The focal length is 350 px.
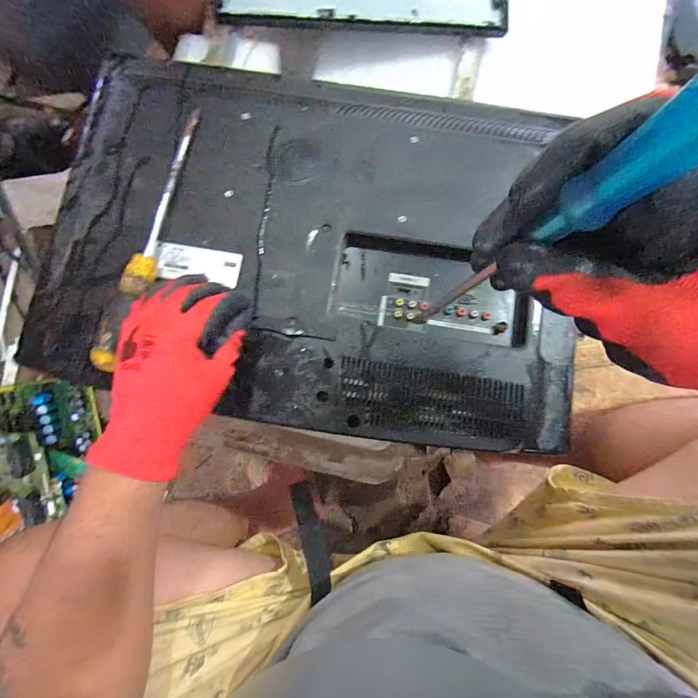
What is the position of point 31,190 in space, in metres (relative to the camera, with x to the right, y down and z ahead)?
(-0.617, -0.306, 0.686)

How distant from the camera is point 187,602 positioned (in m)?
0.32

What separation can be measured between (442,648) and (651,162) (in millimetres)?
289

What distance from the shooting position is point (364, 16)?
52.7 cm

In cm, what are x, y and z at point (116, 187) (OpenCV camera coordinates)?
(-26.9, -18.6, 40.9)

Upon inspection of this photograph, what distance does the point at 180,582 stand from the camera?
1.073 feet

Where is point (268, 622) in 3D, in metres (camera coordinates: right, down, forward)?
(-0.077, 0.264, 0.336)

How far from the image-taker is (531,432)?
1.219 feet

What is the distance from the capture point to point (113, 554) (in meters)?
0.24

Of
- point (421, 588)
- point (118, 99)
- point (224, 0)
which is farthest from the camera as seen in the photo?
point (224, 0)

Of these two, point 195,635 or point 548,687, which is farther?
point 195,635

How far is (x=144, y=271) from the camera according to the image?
365 millimetres

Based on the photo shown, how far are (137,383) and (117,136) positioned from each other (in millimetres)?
340

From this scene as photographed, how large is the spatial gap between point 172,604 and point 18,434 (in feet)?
1.83

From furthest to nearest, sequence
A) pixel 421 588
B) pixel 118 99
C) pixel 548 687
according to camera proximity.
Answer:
pixel 118 99, pixel 421 588, pixel 548 687

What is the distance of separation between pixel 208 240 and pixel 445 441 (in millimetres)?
336

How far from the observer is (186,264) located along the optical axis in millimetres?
397

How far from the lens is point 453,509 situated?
0.69m

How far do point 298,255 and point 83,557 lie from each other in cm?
31.8

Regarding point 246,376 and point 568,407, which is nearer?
point 246,376

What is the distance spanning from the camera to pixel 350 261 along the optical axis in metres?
0.41

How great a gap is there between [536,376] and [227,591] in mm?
376

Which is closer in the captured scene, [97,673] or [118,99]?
[97,673]
